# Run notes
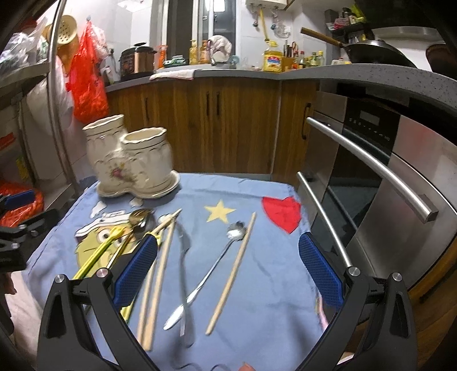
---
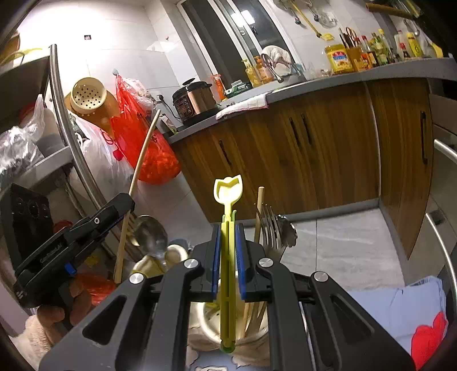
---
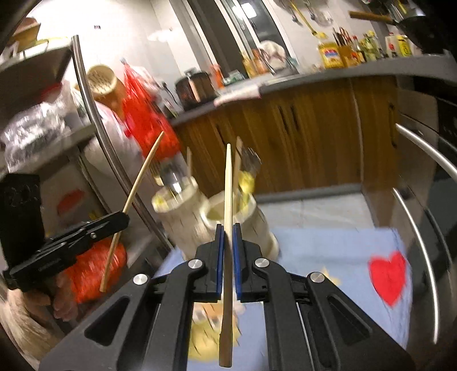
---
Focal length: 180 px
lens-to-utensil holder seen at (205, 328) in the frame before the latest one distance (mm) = 122
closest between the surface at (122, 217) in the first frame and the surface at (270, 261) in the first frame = surface at (270, 261) in the first frame
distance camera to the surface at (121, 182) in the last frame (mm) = 491
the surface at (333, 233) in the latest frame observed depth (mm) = 257
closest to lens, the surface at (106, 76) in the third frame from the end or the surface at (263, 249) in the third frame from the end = surface at (263, 249) in the third frame from the end
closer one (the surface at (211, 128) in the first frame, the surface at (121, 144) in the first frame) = surface at (121, 144) in the first frame
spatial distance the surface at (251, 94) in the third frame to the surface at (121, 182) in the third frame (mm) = 759
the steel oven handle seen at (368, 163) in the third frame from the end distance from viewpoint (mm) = 242
